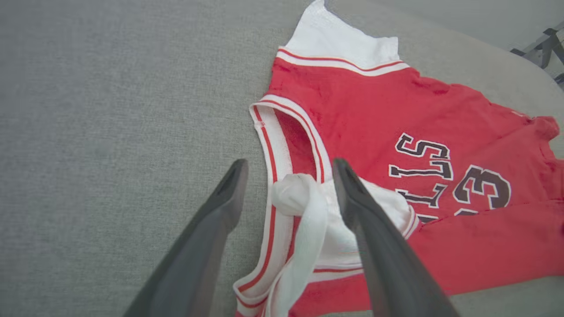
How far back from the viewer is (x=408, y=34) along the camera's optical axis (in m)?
0.328

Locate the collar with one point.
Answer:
[304,207]

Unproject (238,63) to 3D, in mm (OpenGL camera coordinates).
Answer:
(-43, 88, -216)

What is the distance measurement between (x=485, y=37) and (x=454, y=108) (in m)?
0.648

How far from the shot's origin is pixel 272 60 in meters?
0.228

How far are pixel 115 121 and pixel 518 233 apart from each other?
1.332ft

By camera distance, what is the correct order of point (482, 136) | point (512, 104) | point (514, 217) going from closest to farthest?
point (514, 217) → point (482, 136) → point (512, 104)

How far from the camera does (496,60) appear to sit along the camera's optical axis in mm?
389

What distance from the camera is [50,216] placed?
0.437 ft

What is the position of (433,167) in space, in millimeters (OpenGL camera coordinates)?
(159, -17, -221)

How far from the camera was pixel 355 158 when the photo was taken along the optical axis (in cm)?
19.6

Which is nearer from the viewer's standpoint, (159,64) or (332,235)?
(332,235)

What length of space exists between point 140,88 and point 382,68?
25.6cm

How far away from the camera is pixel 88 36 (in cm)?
19.3

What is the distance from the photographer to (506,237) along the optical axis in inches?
8.33

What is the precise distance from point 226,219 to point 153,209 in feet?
0.337

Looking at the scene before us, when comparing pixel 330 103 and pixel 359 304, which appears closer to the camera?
pixel 359 304

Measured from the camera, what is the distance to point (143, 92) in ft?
0.595
